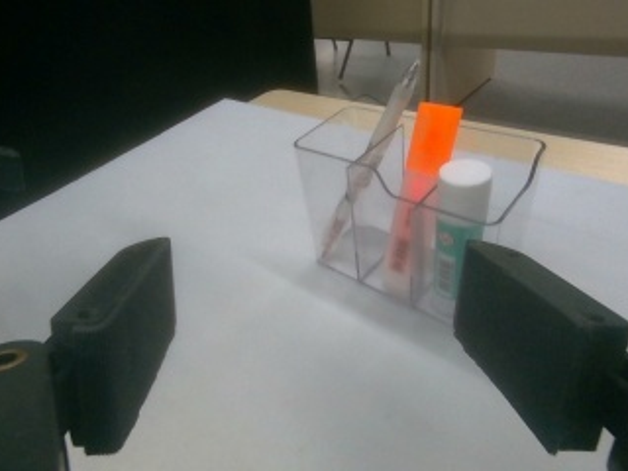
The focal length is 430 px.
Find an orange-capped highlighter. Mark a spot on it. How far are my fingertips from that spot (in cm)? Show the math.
Where the fingertips would meet: pixel (309, 260), depth ≈ 11.2 cm
Orange-capped highlighter: pixel (430, 144), depth ≈ 24.9 cm
Forward = object depth − fingertip depth = 24.9 − 11.2 = 13.7 cm
Right of the fingertips ≈ 8.2 cm
Down from the fingertips ≈ -6.0 cm
Total distance = √(forward² + right² + down²) = √(13.7² + 8.2² + (-6.0)²) = 17.1 cm
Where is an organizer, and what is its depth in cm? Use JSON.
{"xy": [350, 187], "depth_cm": 25.3}
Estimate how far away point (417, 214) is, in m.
0.229
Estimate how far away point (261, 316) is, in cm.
29.7
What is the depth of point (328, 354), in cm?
26.4
